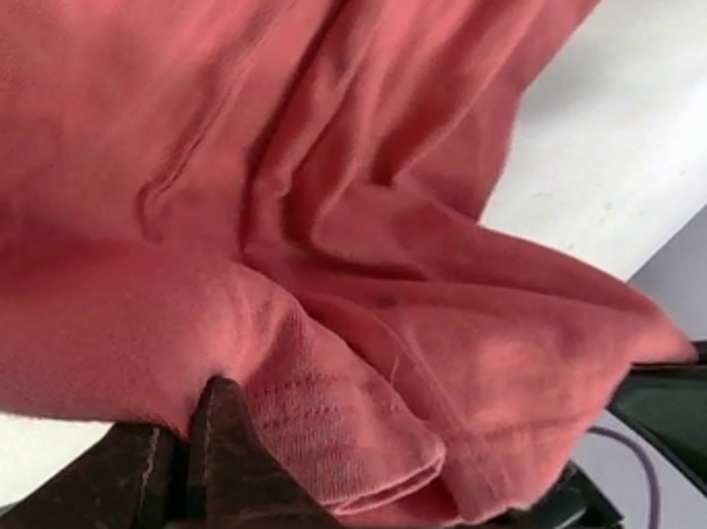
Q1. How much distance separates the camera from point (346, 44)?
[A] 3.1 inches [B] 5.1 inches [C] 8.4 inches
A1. [C] 8.4 inches

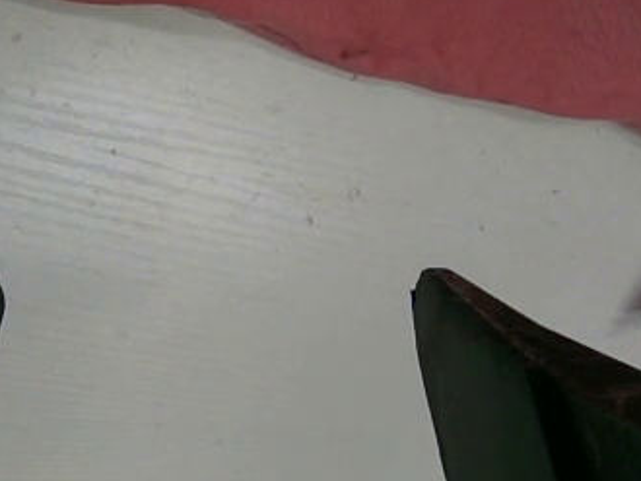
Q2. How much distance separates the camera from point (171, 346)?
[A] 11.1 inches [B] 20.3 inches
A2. [A] 11.1 inches

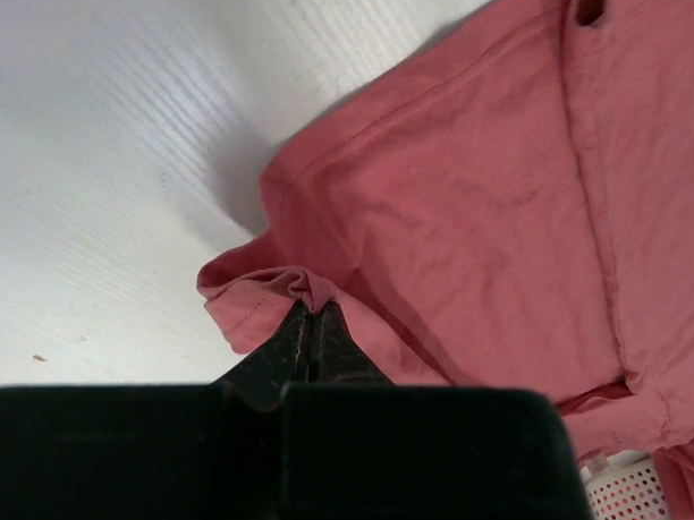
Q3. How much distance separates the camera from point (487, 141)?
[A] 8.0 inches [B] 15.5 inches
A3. [A] 8.0 inches

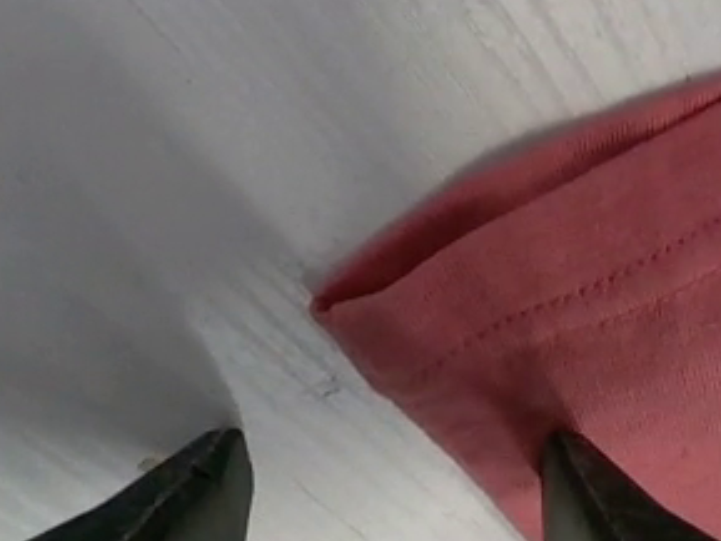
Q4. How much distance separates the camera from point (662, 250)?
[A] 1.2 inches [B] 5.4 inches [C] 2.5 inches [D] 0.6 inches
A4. [B] 5.4 inches

